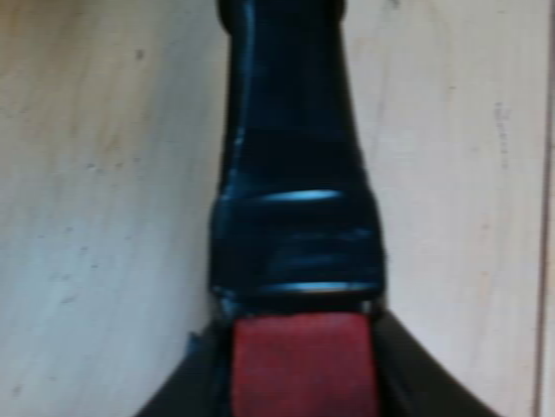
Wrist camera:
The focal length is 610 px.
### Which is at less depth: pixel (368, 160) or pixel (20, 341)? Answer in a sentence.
From the camera's viewpoint, the closer of pixel (368, 160) and pixel (20, 341) is pixel (20, 341).

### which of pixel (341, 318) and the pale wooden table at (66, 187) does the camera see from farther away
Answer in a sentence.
Ranking pixel (341, 318) and the pale wooden table at (66, 187) by depth, the farther comes out as the pale wooden table at (66, 187).

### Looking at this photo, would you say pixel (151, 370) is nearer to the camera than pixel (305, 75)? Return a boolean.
False

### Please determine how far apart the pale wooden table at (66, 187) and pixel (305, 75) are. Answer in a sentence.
The distance of the pale wooden table at (66, 187) from pixel (305, 75) is about 16.0 centimeters.

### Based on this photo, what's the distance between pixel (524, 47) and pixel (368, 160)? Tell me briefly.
The distance of pixel (524, 47) from pixel (368, 160) is about 9.1 centimeters.

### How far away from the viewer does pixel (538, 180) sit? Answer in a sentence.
From the viewpoint of this photo, pixel (538, 180) is 25.3 centimeters away.

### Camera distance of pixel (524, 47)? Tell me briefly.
Pixel (524, 47) is at a depth of 27.4 centimeters.

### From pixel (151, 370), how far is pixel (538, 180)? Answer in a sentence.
The real-world distance between pixel (151, 370) and pixel (538, 180) is approximately 17.1 centimeters.

